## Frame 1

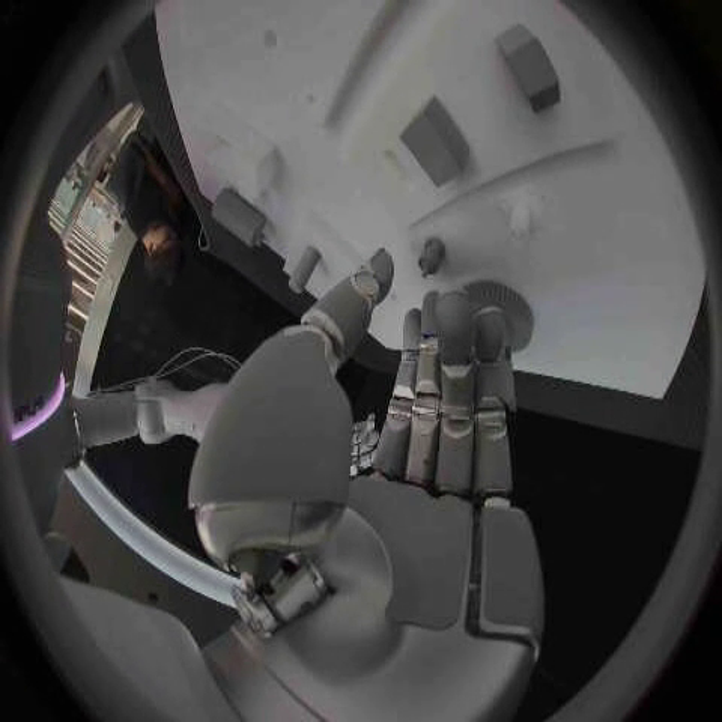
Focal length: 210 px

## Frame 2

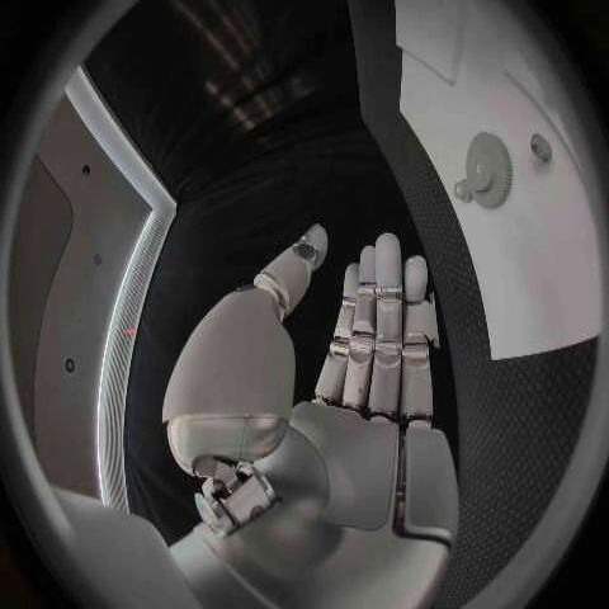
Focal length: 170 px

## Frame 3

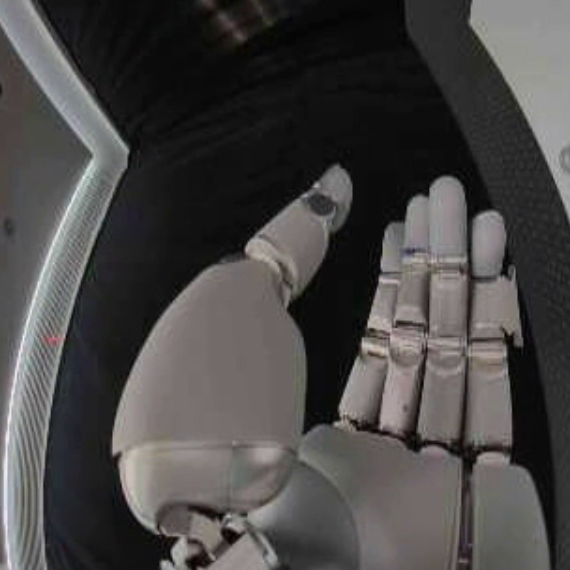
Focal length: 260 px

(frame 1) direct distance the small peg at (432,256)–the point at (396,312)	12.0 centimeters.
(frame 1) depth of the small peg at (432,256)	11.5 centimeters.
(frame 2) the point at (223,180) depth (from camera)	121.9 centimeters.
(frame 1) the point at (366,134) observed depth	7.6 centimeters.
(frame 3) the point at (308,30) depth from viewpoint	110.2 centimeters.
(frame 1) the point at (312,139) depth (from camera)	9.3 centimeters.
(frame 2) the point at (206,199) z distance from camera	122.4 centimeters.
